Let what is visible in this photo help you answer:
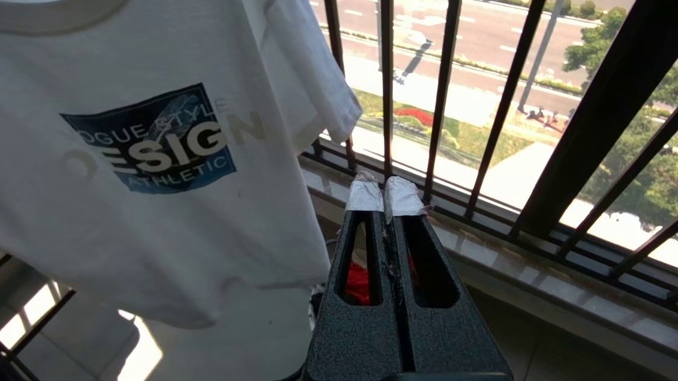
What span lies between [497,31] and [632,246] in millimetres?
641

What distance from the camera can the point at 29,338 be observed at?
4.379 ft

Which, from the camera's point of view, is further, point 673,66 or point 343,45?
point 343,45

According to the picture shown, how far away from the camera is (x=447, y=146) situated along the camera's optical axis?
0.988m

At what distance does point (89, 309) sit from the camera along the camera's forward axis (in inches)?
54.40

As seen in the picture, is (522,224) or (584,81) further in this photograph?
(522,224)

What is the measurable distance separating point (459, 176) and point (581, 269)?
0.399 metres

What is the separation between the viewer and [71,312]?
138.5cm

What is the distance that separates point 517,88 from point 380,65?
30.4 centimetres

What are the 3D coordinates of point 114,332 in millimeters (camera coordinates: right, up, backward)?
(-770, -487, -1329)

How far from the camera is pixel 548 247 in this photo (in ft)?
3.380

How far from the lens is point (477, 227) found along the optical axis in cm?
110.8

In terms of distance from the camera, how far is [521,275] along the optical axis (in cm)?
104.9

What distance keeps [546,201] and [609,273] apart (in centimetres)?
25.9

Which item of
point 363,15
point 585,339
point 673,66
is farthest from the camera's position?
point 585,339

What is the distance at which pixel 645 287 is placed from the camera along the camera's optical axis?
3.014 feet

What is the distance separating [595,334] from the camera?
1.041m

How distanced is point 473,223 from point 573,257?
269 mm

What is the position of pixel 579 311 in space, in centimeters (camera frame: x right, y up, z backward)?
(64.5, -32.4, -100.8)

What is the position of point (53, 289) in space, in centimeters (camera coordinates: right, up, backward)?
(-104.4, -36.3, -142.3)

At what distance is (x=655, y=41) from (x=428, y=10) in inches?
14.27

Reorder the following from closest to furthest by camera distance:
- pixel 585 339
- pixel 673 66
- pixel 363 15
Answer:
pixel 673 66, pixel 363 15, pixel 585 339

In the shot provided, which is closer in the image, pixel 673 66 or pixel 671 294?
pixel 673 66
